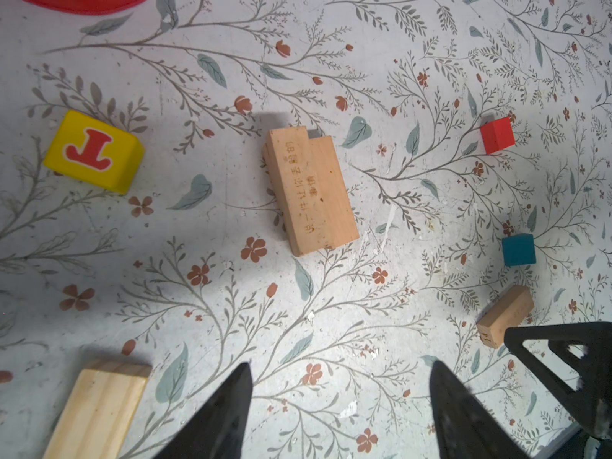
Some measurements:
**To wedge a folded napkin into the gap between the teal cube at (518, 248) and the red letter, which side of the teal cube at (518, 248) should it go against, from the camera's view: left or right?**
left

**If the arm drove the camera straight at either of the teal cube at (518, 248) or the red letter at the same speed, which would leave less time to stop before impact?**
the red letter

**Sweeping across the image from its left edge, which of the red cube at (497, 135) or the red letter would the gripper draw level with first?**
the red letter

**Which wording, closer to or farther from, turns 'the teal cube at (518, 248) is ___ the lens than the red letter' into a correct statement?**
farther from

